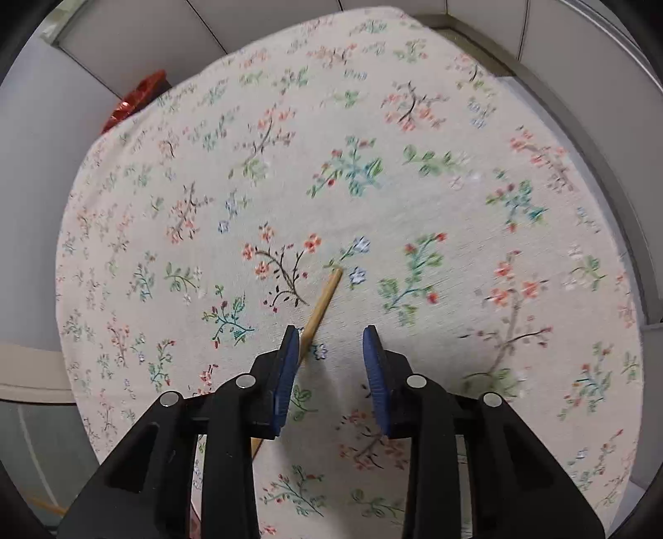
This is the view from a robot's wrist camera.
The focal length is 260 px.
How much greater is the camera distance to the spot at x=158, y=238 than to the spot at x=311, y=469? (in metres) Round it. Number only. 0.07
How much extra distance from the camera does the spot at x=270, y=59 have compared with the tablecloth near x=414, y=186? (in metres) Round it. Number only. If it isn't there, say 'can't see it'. 0.07
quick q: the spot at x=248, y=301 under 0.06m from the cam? no
